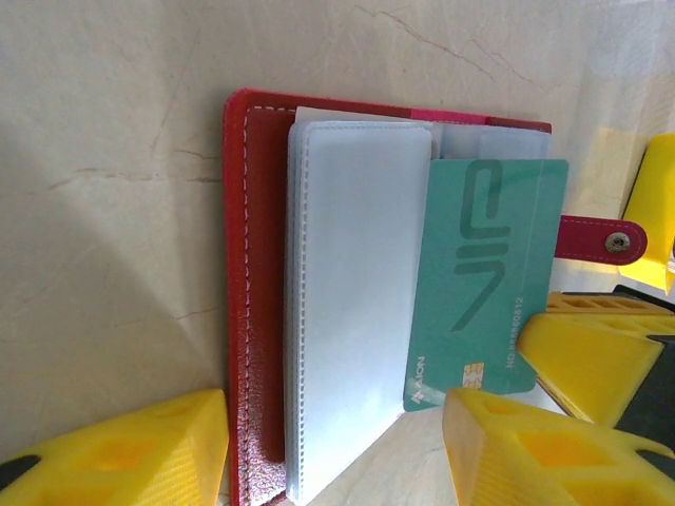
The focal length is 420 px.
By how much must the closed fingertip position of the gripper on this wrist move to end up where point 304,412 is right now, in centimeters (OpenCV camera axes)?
(-0.7, 0.2, 0.4)

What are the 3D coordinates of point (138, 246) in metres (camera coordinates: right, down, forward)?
(-0.034, -0.001, 0.073)

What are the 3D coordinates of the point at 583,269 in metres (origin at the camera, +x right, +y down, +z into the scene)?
(0.185, 0.011, 0.301)

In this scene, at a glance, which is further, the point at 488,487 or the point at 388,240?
the point at 388,240

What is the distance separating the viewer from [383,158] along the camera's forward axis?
9.4cm

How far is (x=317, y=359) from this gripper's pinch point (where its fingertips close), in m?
0.01

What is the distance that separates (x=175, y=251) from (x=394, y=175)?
0.05 meters

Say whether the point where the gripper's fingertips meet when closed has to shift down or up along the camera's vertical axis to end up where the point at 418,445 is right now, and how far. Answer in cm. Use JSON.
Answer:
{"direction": "down", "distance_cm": 4.4}

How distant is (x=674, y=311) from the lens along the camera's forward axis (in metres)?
0.17

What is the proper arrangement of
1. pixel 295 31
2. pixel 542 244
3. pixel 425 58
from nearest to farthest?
1. pixel 295 31
2. pixel 425 58
3. pixel 542 244

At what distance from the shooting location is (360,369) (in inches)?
4.28

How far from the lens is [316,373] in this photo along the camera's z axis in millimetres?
96

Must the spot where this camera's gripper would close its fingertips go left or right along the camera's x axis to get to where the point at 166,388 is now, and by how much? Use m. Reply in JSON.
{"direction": "left", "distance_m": 0.034}

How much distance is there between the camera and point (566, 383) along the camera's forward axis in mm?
139

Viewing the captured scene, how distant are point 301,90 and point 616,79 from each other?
256 mm

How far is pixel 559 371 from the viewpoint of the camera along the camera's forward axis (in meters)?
0.14

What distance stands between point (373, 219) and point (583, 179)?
0.703 feet

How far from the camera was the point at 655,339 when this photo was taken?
0.13 meters

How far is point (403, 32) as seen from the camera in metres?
0.11

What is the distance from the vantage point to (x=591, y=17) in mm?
200

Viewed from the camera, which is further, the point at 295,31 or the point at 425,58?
the point at 425,58

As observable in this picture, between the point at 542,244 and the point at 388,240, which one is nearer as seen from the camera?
the point at 388,240

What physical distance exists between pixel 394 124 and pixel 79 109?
0.06 m

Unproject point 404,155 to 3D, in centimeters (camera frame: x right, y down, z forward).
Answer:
(1.8, -2.4, 10.0)

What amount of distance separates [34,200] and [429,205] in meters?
0.09

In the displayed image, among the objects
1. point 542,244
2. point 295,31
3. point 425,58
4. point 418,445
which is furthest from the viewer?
point 418,445

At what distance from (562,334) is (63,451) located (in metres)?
0.14
